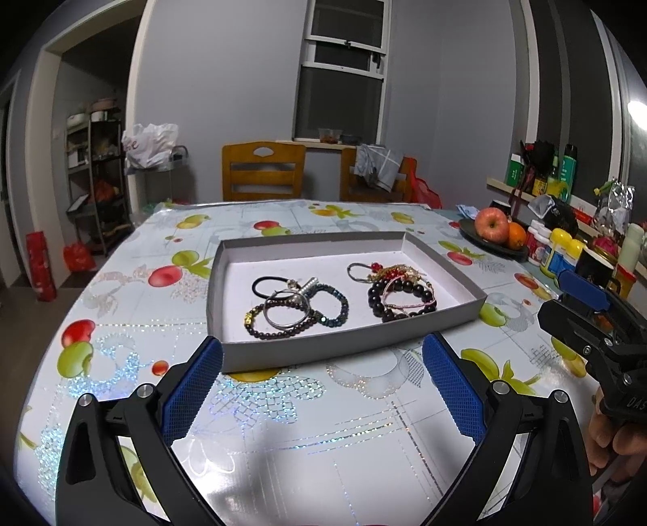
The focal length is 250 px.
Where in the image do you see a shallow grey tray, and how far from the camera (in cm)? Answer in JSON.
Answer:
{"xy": [324, 351], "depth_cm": 19.6}

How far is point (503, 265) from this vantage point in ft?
1.390

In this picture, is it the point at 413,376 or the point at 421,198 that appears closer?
the point at 413,376

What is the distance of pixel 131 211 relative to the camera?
113.4 cm

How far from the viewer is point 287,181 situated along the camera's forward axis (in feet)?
3.836

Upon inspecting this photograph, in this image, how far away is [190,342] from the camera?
20.3cm

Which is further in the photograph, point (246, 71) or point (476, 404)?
point (246, 71)

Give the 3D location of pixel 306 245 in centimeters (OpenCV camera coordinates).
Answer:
(-2.5, -3.2, 35.8)

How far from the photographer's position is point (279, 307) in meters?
0.260

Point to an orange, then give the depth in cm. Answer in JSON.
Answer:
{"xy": [516, 236], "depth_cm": 45.5}

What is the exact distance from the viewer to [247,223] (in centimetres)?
47.2

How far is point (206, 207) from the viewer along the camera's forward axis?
55.1cm

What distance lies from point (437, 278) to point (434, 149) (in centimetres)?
138.1

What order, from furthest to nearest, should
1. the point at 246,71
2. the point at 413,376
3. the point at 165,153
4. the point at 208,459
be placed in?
the point at 246,71, the point at 165,153, the point at 413,376, the point at 208,459

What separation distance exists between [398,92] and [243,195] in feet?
3.610

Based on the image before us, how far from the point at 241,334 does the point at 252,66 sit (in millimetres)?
1347

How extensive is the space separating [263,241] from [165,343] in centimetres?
19.1

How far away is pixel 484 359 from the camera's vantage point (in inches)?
8.23

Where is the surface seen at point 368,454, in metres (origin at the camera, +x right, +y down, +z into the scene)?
(0.030, 0.126, 0.132)
